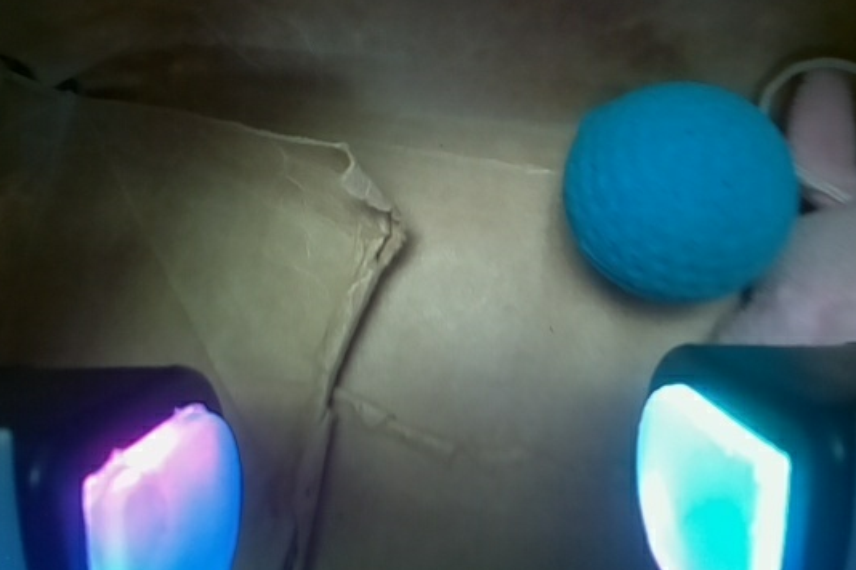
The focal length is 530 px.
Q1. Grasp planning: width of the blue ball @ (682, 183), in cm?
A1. I'd say 3.8 cm.

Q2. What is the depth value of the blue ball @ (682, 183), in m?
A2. Estimated at 0.085 m.

